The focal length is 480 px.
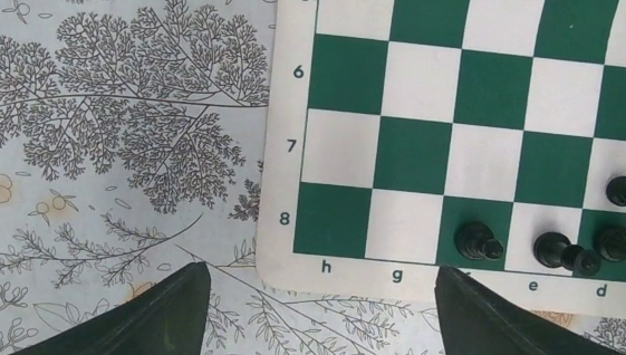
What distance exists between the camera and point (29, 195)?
0.251 m

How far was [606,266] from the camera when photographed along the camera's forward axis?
0.245m

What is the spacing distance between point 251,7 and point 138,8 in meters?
0.056

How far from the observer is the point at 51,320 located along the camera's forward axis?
253mm

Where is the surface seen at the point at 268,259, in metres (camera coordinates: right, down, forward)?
(-0.023, 0.043, 0.249)

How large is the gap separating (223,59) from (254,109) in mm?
29

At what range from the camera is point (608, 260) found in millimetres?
242

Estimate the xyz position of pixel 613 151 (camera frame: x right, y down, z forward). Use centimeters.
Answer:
(15.6, -1.4, 24.3)

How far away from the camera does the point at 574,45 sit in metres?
0.242

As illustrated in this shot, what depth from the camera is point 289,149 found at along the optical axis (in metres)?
0.247

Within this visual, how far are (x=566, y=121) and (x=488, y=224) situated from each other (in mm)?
66

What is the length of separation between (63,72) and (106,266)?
3.97 inches

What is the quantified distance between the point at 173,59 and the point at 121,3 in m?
0.037

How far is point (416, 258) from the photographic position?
247mm

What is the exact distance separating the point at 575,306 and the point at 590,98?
4.30 inches

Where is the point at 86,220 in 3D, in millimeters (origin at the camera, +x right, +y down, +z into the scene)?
(-117, 23, 251)

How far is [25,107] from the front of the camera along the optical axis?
250 mm

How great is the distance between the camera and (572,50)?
0.795ft
